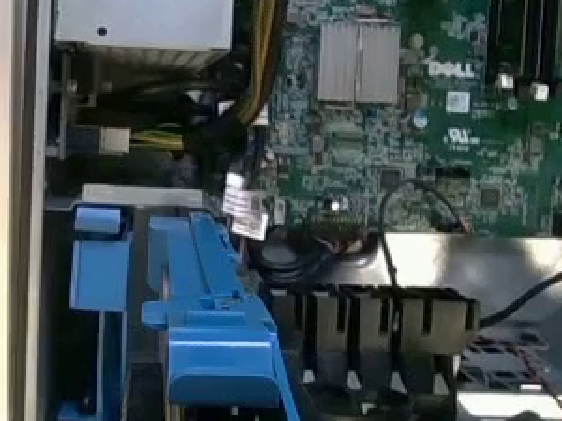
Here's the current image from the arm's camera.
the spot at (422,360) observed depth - 0.37 m.
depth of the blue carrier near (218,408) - 0.12 m.
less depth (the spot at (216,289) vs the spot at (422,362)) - The spot at (216,289).
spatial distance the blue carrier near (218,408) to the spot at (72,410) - 0.21 m.
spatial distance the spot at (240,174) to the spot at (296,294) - 0.06 m.
